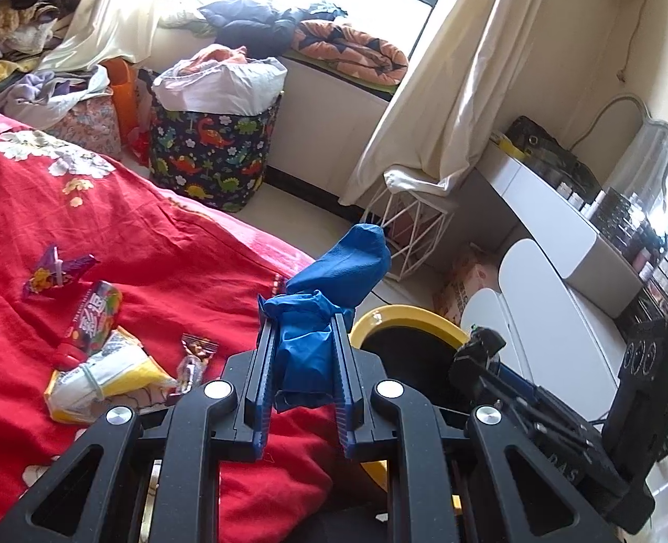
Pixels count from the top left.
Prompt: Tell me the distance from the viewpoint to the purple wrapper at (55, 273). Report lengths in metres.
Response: 0.203 metres

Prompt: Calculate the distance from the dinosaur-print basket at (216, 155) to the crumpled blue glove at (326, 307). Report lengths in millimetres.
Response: 1126 millimetres

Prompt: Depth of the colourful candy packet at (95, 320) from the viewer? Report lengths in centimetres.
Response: 20.4 centimetres

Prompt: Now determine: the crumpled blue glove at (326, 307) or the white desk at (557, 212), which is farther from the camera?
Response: the white desk

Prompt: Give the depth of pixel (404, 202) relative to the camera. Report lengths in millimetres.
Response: 1294 millimetres

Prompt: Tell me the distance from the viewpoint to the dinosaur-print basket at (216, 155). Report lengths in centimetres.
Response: 106.8 centimetres

